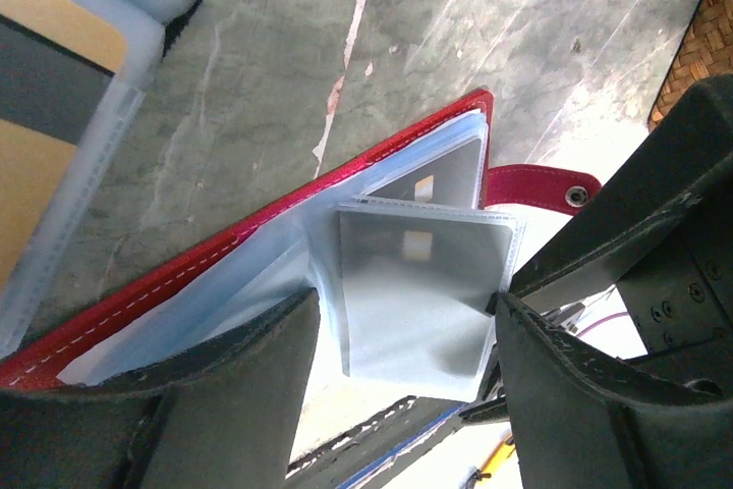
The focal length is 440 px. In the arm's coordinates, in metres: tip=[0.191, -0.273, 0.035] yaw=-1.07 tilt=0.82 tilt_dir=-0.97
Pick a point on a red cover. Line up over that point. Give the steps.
Red cover: pixel (26, 372)
Spot straight below the gripper: (405, 298)
Offset right in the image: about -0.088 m
Offset up in the image: about 0.033 m (measured parallel to the ground, though from here the point appears below the landing spot)
Image right, in the arm's axes = (cos(yaw), sin(yaw)) = (cos(-1.07), sin(-1.07)) = (0.480, -0.877)
Image up, in the arm's axes = (-sin(yaw), cos(yaw)) = (0.877, 0.480)
Move = offset right * image right + offset up * image up = -0.088 * (0.480, -0.877) + 0.033 * (0.877, 0.480) = (-0.013, 0.093) m
Target = tip + move = (0.191, -0.273) + (-0.013, 0.093) = (0.178, -0.180) m
Length of the move = sqrt((-0.013)^2 + 0.093^2) = 0.094 m
Already lined up (within 0.02 m)? 0.094 >= 0.02, so no
